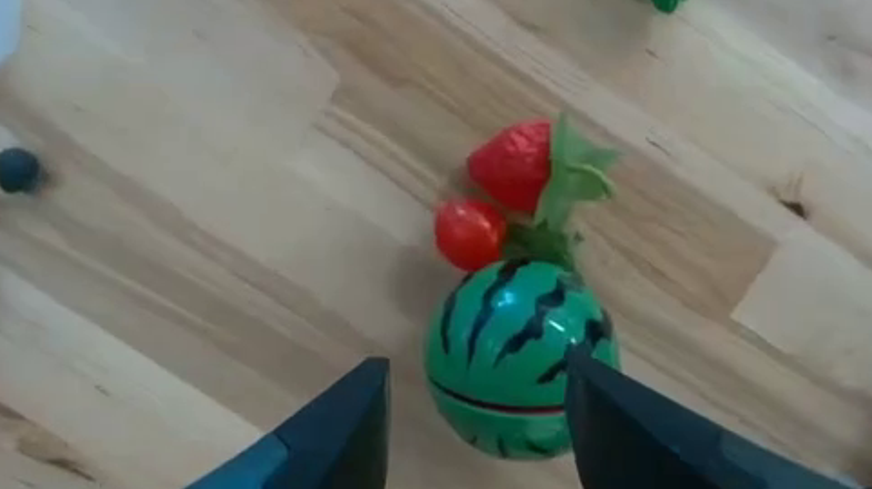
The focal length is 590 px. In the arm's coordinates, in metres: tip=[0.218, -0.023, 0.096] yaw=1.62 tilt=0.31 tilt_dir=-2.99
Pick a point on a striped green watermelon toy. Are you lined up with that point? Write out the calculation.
Striped green watermelon toy: at (519, 355)
Where the gripper would land: (471, 335)
Offset right in the picture: about 0.014 m
Offset up in the picture: about -0.006 m
Picture right, in the arm's axes = (cos(yaw), sin(yaw)) = (cos(1.62), sin(1.62)) = (-0.049, 0.999)
Picture up, in the arm's axes = (-sin(yaw), cos(yaw)) = (-0.999, -0.049)
Move = offset right * picture right + offset up * picture up = 0.014 * (-0.049, 0.999) + (-0.006) * (-0.999, -0.049) = (0.005, 0.014) m
Target = tip + move = (0.218, -0.023) + (0.005, 0.014) = (0.223, -0.009) m
Length of the move = sqrt(0.005^2 + 0.014^2) = 0.015 m
Lined up (within 0.02 m)? 0.015 < 0.02, so yes
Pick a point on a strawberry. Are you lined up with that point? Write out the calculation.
Strawberry: at (513, 162)
Where the gripper would land: (471, 335)
Offset right in the picture: about 0.015 m
Offset up in the picture: about 0.053 m
Picture right, in the arm's axes = (cos(yaw), sin(yaw)) = (cos(1.62), sin(1.62)) = (-0.049, 0.999)
Picture up, in the arm's axes = (-sin(yaw), cos(yaw)) = (-0.999, -0.049)
Move = offset right * picture right + offset up * picture up = 0.015 * (-0.049, 0.999) + 0.053 * (-0.999, -0.049) = (-0.054, 0.012) m
Target = tip + move = (0.218, -0.023) + (-0.054, 0.012) = (0.164, -0.011) m
Length of the move = sqrt((-0.054)^2 + 0.012^2) = 0.055 m
Lined up (within 0.02 m)? 0.055 >= 0.02, so no
